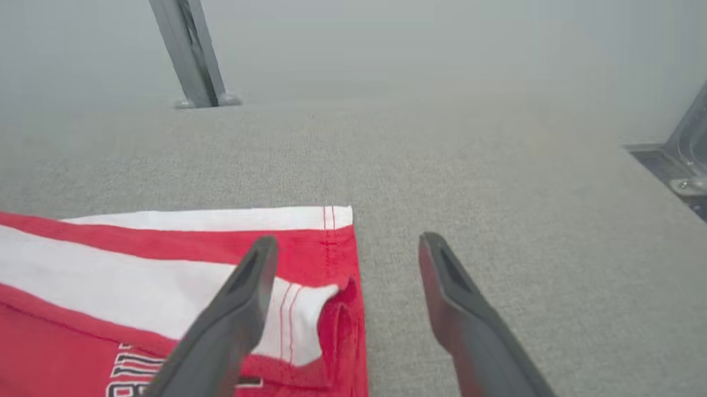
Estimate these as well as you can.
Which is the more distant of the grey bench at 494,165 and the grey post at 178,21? the grey post
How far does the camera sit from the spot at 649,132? 0.746 m
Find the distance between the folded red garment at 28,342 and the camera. 0.137 m
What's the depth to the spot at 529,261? 0.192 m
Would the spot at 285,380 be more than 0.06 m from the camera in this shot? yes
